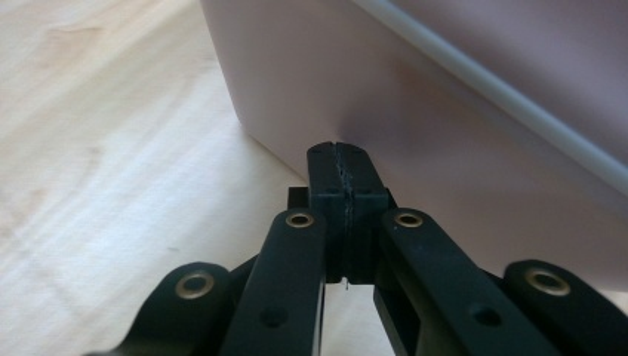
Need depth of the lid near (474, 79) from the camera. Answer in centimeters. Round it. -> About 8 centimeters.
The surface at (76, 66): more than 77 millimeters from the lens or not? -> Yes.
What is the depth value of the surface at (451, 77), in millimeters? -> About 80 millimeters.
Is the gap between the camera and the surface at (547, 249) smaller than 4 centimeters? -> No.
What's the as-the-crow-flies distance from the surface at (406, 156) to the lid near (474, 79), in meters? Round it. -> About 0.03 meters.
